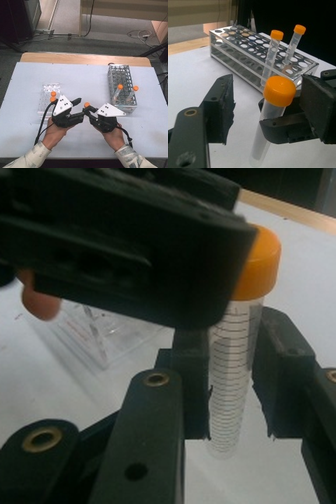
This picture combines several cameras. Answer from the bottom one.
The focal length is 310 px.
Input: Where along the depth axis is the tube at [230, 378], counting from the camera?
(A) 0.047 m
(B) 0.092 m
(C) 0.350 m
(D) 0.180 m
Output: (B) 0.092 m
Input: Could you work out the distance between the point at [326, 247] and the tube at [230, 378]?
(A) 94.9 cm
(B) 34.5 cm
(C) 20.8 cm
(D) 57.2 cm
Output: (B) 34.5 cm
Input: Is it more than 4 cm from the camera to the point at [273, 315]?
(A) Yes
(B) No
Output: (A) Yes
